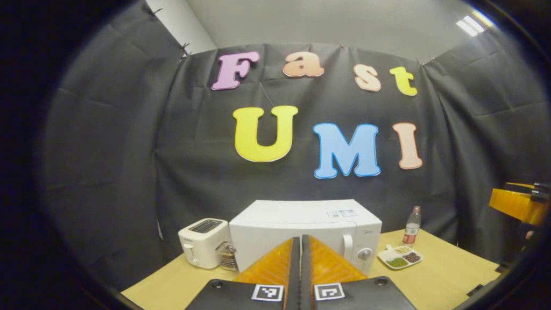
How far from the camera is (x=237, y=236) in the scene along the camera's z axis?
1.432ft

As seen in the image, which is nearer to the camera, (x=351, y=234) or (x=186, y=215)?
(x=351, y=234)

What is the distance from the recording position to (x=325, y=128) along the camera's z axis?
888 millimetres

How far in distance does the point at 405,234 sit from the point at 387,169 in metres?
0.432

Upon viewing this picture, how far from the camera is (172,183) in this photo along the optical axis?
0.881 m

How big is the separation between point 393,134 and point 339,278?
1.035 metres

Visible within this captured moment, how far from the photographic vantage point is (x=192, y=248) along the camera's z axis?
488 mm

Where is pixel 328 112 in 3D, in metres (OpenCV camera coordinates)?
(0.292, -0.272, 0.906)

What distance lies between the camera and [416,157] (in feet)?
2.583

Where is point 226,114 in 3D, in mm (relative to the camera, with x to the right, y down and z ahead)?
(-288, -263, 951)

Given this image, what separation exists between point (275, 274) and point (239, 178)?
2.676 feet

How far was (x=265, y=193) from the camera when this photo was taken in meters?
0.863

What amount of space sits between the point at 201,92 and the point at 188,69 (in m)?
0.347

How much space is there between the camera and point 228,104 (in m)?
0.967

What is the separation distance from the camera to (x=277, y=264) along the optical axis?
9.7 centimetres

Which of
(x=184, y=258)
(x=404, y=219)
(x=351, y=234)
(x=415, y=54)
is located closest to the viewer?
(x=351, y=234)

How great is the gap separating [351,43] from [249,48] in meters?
1.868

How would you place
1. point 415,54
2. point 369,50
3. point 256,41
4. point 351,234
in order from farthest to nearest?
point 256,41
point 415,54
point 369,50
point 351,234

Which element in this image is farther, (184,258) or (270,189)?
(270,189)

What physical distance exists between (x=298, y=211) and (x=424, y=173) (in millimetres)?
868

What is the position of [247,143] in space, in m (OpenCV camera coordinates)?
(-0.151, -0.066, 0.904)

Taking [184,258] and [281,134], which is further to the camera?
[281,134]

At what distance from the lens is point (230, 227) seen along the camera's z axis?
44.1 cm
